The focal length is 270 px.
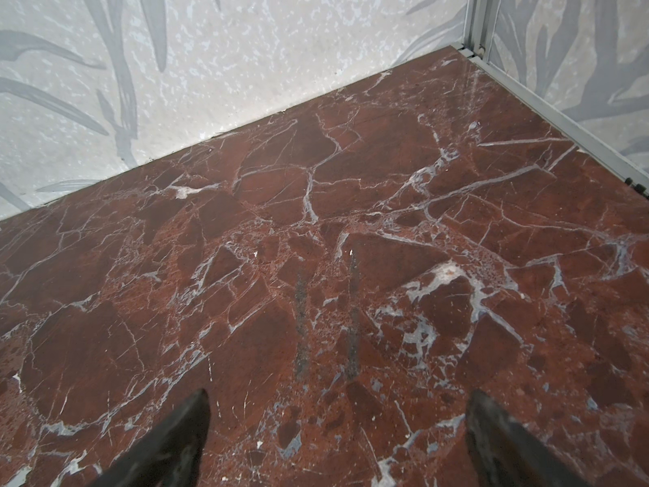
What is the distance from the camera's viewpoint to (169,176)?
409 mm

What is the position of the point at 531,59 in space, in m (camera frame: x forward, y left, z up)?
(0.371, -0.287, 0.238)

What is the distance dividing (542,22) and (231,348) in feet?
1.67

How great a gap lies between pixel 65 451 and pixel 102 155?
0.41m

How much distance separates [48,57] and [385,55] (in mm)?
463

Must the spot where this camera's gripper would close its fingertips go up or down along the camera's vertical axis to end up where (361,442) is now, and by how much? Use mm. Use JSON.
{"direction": "down", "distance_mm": 74}

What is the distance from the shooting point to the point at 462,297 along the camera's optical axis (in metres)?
0.21

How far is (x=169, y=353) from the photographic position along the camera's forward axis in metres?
0.26

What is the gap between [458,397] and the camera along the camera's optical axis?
0.18m

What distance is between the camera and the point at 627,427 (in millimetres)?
152

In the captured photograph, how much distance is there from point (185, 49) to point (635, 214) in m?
0.53

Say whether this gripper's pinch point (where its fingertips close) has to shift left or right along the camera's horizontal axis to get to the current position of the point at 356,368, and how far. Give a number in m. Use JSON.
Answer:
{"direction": "right", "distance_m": 0.022}

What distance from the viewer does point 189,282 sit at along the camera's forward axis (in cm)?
29.4

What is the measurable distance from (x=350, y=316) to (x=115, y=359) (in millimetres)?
228

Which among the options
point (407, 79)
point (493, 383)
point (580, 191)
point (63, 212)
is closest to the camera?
point (493, 383)

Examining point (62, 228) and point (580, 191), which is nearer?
point (580, 191)

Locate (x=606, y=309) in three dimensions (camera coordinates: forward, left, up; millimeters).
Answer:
(186, -199, -43)

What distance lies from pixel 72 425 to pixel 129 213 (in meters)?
0.24

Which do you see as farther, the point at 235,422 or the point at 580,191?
the point at 580,191

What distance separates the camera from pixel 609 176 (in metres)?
0.24

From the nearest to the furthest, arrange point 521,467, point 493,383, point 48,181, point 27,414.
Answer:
point 521,467 → point 493,383 → point 27,414 → point 48,181

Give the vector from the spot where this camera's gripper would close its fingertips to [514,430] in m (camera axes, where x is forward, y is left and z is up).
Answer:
(-0.024, -0.048, 0.005)

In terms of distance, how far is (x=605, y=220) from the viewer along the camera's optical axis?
0.22 m

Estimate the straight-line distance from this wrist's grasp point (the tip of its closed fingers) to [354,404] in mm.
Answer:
117

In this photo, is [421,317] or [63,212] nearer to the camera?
[421,317]

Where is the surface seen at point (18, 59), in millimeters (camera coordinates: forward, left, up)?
(360, 383, 217)

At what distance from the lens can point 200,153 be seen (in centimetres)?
42.2
